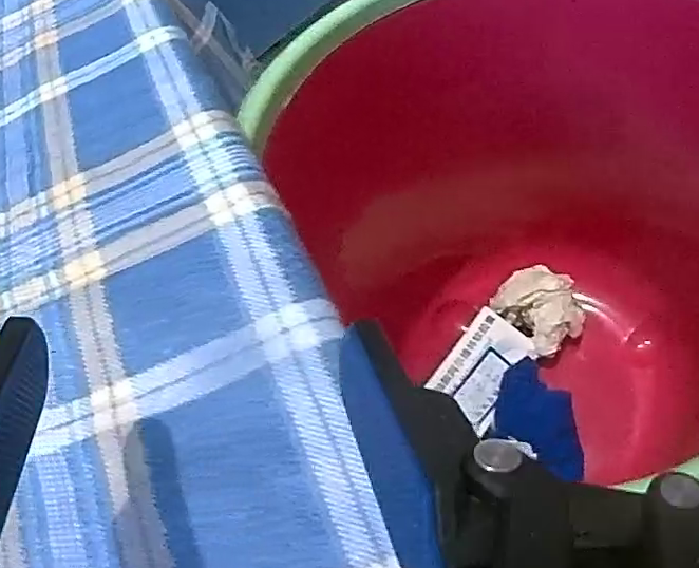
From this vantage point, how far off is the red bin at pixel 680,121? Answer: Close to 11.4 in.
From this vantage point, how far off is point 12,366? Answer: Close to 3.8 in.
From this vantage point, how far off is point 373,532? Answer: Close to 5.1 in.
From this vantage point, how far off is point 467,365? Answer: Close to 16.2 in.
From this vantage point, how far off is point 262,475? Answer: Close to 5.5 in.
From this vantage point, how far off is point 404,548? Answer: Close to 3.4 in.
